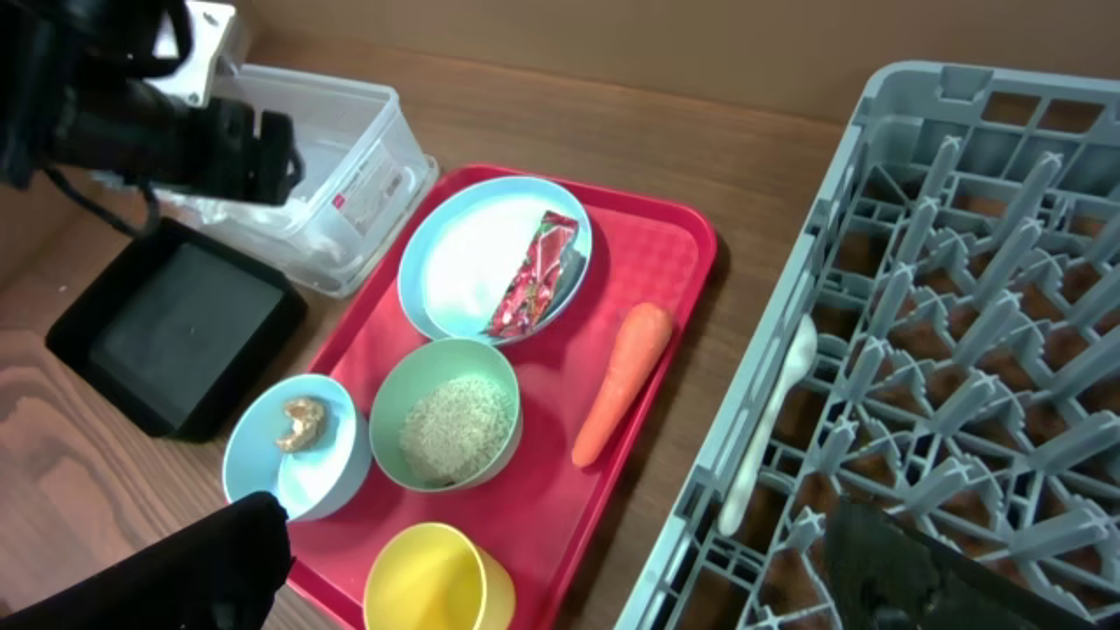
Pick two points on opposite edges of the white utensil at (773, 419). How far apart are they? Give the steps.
Actual size: about 14.7 cm
Endpoints: (725, 534), (813, 326)
Apparent size = sqrt((813 - 725)^2 + (534 - 326)^2) = 226 px
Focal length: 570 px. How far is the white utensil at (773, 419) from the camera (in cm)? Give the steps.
Depth = focal length * actual size / apparent size = 570 * 14.7 / 226 = 37.1 cm
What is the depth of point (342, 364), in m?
0.52
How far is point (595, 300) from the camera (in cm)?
48.0
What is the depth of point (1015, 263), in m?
0.35
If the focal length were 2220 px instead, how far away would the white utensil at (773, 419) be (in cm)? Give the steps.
Depth = focal length * actual size / apparent size = 2220 * 14.7 / 226 = 144.4 cm
